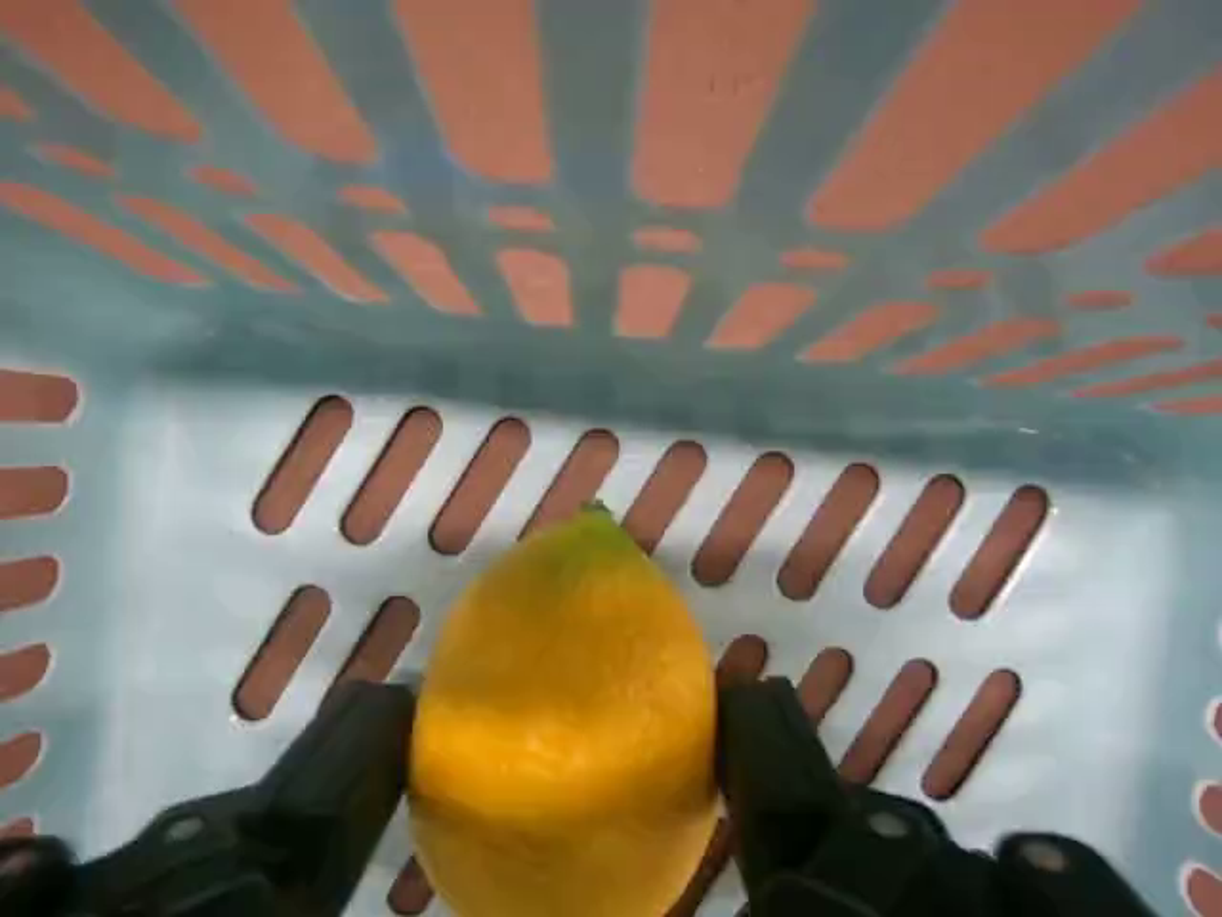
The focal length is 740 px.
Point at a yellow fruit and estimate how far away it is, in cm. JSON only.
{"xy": [562, 791], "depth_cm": 11.0}
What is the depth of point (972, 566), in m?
0.184
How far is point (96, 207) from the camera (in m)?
0.112
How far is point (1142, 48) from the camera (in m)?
0.051
